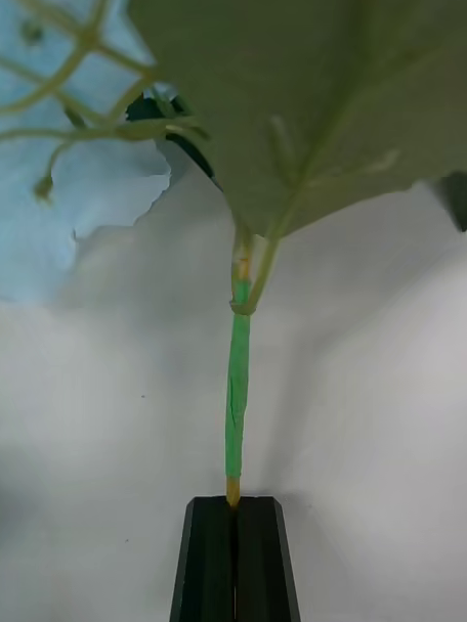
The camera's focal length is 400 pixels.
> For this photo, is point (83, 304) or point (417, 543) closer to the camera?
point (417, 543)
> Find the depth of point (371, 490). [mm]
106
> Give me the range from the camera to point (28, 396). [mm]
119
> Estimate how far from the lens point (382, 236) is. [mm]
120
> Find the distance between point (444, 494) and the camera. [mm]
104
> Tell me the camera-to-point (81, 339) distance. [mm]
121
